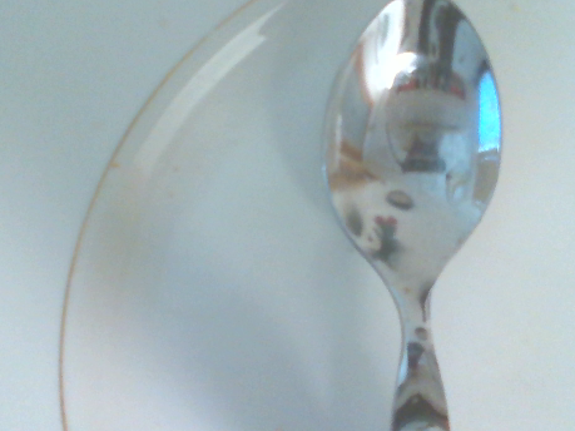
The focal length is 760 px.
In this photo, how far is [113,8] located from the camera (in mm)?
152

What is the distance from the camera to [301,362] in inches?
6.18

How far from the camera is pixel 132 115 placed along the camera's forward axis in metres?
0.15

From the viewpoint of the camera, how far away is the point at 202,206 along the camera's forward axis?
0.16 m

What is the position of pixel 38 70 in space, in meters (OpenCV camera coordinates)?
(-0.050, -0.029, 0.151)

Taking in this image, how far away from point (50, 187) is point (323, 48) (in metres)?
0.06

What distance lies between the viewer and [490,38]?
0.510 feet

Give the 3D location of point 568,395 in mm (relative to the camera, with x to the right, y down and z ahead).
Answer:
(56, 36, 157)

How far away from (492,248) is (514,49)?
0.133 feet

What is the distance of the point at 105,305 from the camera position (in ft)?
0.51

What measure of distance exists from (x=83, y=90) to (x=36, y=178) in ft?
0.07

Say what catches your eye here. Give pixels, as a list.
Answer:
- shiny spoon (416,154)

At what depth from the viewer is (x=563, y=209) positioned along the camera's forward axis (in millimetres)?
156

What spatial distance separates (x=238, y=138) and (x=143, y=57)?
26mm

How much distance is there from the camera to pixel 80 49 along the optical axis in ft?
0.50
